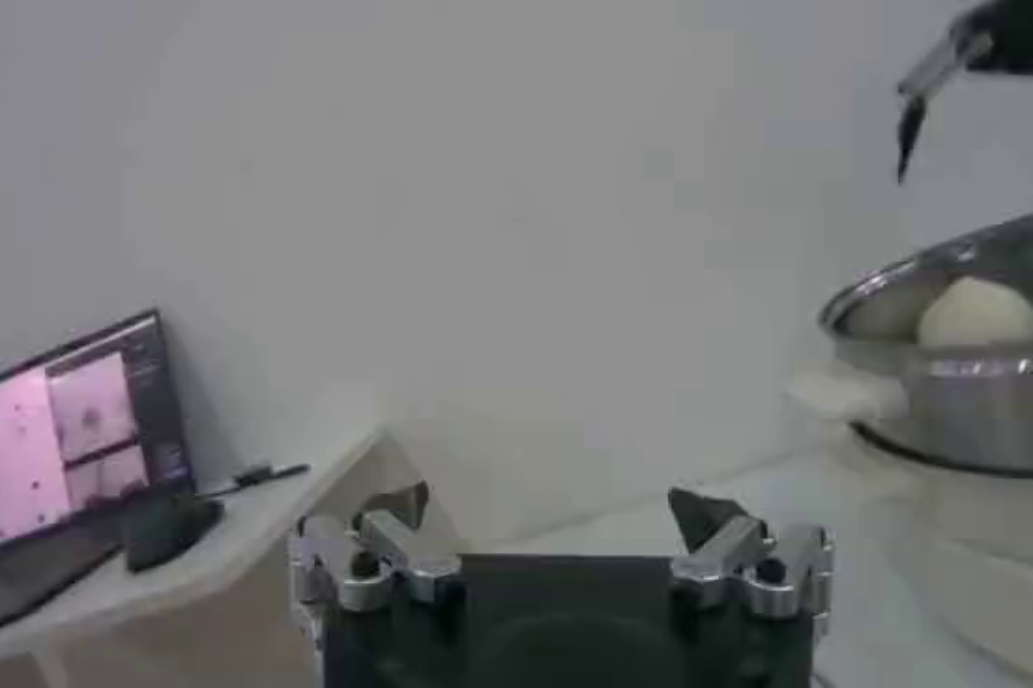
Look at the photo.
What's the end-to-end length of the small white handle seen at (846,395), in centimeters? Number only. 7.8
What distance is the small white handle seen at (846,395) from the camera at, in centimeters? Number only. 36.9
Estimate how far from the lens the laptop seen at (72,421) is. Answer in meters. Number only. 0.850
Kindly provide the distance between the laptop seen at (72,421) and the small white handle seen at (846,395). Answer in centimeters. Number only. 95.1
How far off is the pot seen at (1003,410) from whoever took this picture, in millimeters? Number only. 305
